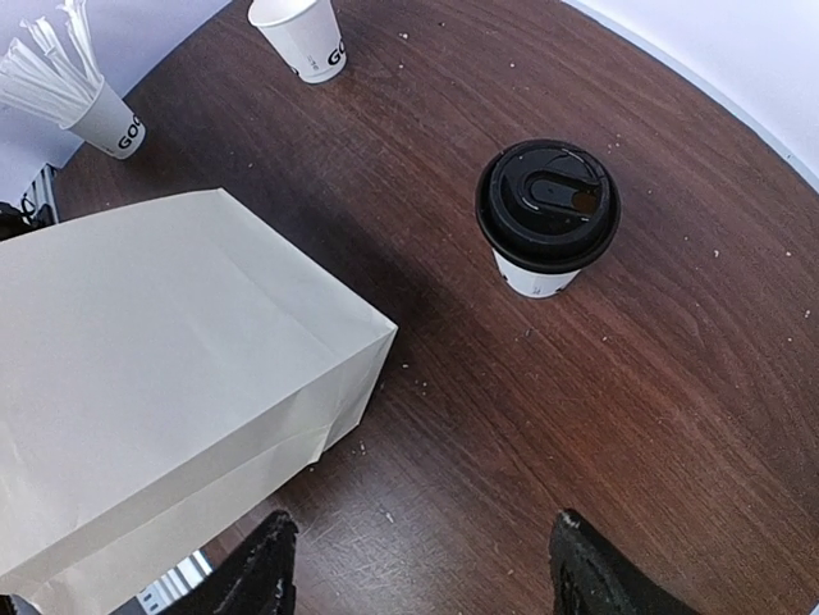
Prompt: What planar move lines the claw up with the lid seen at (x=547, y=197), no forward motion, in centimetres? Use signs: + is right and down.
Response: [7.3, -4.8]

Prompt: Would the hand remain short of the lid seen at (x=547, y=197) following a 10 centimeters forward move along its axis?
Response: yes

